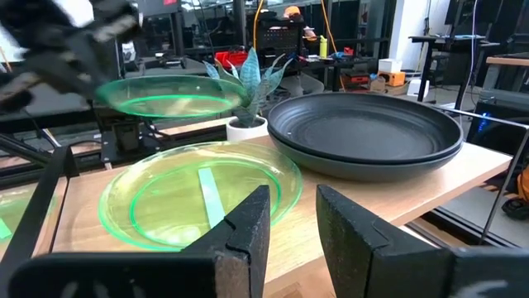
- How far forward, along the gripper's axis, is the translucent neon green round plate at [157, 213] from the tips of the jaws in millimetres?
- 82 millimeters
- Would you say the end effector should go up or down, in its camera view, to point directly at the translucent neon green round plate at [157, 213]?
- down
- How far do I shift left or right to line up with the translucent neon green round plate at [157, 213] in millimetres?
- left: 98 millimeters
